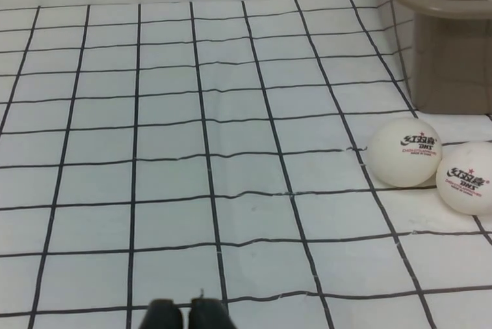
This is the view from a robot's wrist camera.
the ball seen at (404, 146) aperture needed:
3.8 centimetres
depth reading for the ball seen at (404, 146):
32.2 centimetres
